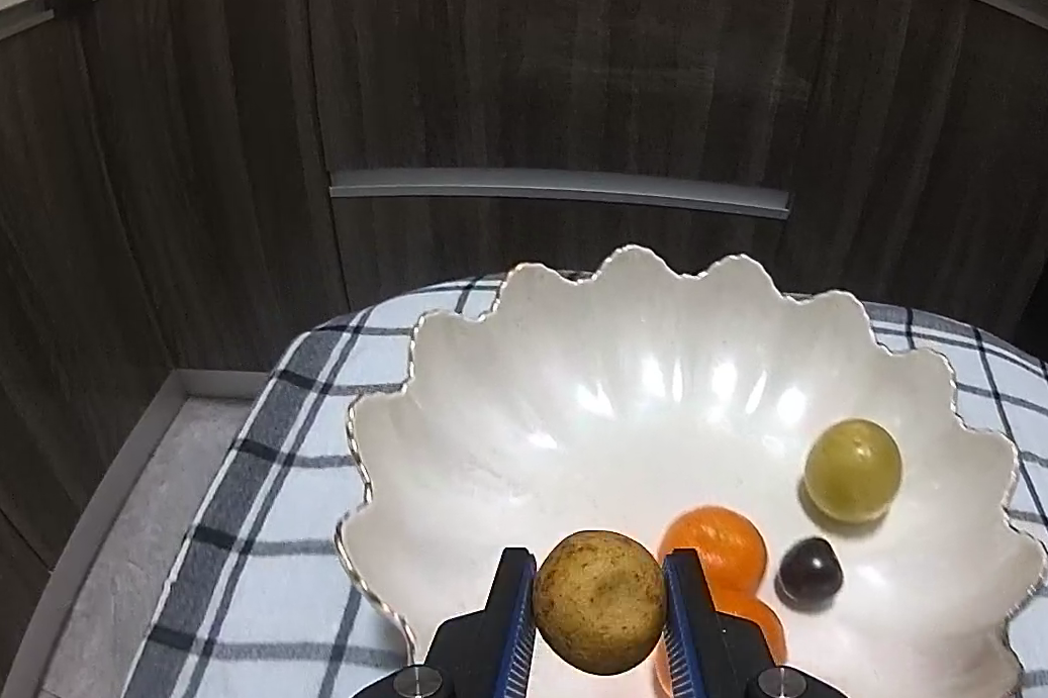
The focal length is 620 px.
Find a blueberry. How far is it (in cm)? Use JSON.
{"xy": [810, 572], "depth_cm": 23.6}
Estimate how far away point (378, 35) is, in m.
0.576
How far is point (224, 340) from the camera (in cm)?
87.7
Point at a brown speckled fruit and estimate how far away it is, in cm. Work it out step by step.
Location: (596, 595)
Edge pixels: (598, 530), (598, 674)
Apparent span = 674 - 530 = 144 px
Actual span ≈ 2.6 cm
Distance from the camera = focal length × actual span / apparent span = 620 × 2.6 / 144 = 11.2 cm
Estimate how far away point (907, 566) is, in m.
0.254
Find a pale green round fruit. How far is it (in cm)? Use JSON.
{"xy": [855, 463], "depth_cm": 25.7}
